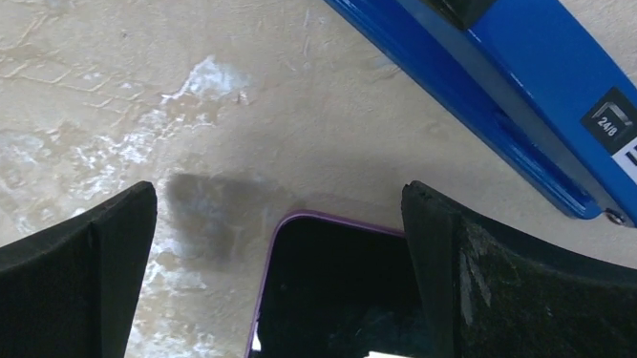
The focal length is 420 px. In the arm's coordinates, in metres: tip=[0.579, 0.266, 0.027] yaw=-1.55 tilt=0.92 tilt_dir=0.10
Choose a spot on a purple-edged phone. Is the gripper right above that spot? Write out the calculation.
Purple-edged phone: at (339, 321)
Spot straight below the gripper: (281, 187)
Gap right in the image ≈ 0.022 m
Gap up in the image ≈ -0.049 m
Image right, in the arm's axes = (cos(yaw), sin(yaw)) = (cos(-1.55), sin(-1.55)) = (0.021, -1.000)
Image up, in the arm's axes = (-sin(yaw), cos(yaw)) = (1.000, 0.021)
Move = gap right * image right + gap up * image up = 0.022 * (0.021, -1.000) + (-0.049) * (1.000, 0.021) = (-0.049, -0.023) m
Target = tip + move = (0.579, 0.266) + (-0.049, -0.023) = (0.530, 0.243) m
Distance to move = sqrt((-0.049)^2 + (-0.023)^2) = 0.054 m
Lined up (within 0.02 m)? 0.054 >= 0.02, so no
